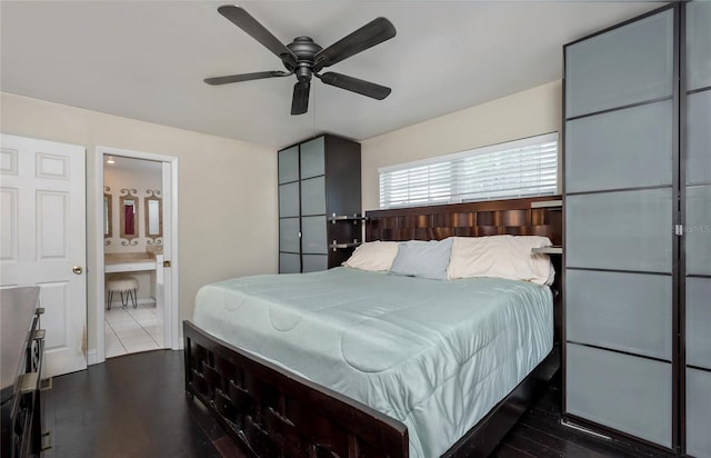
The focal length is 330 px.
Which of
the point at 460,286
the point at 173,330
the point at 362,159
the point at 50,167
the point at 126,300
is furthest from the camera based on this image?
the point at 126,300

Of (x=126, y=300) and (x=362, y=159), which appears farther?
(x=126, y=300)

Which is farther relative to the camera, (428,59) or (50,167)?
(50,167)

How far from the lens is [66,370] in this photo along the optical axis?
3025 mm

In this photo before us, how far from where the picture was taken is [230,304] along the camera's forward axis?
2129 millimetres

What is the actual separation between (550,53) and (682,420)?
8.04 ft

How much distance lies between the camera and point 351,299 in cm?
200

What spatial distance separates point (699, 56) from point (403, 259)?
231 cm

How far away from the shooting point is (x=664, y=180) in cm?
188

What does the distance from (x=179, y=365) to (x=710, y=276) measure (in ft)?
13.5

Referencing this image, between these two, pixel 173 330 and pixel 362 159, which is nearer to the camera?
pixel 173 330

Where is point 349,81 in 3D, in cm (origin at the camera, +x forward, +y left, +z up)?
(219, 4, 99)

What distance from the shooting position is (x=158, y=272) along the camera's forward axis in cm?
456

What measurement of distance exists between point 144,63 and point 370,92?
1698 millimetres

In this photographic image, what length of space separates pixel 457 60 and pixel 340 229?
7.91ft

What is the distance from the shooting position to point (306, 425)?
4.73 ft

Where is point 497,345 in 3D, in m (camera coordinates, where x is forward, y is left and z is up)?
(1.74, -0.76, -0.62)

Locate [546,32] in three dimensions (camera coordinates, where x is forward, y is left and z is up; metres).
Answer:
(2.13, -1.25, 1.29)

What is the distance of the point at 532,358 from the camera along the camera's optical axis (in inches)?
84.7

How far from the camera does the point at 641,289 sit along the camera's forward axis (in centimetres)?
196

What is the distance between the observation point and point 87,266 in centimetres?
325

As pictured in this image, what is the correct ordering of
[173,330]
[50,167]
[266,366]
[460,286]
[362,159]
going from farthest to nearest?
[362,159] → [173,330] → [50,167] → [460,286] → [266,366]

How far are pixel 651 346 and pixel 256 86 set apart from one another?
11.0 feet
